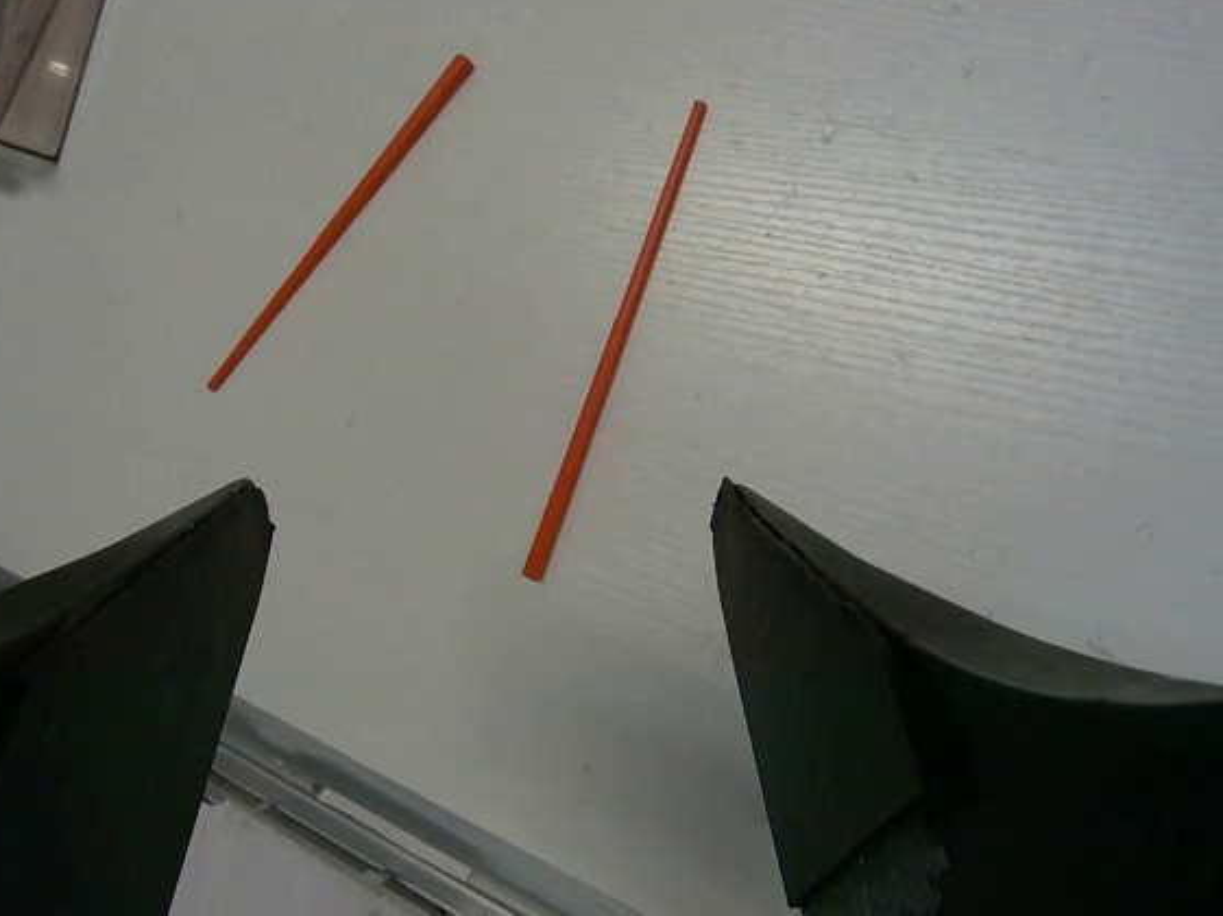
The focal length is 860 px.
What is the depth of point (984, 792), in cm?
6.2
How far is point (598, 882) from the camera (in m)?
0.311
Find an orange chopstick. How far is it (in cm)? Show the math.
Position in the image: (461, 66)
Edges: (210, 389), (467, 59)
Size in pixels = sqrt((467 - 210)^2 + (389 - 59)^2) = 418 px
Actual size: about 18.7 cm
Distance = focal length * actual size / size in pixels = 860 * 18.7 / 418 = 38.5 cm
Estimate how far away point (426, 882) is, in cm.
34.2
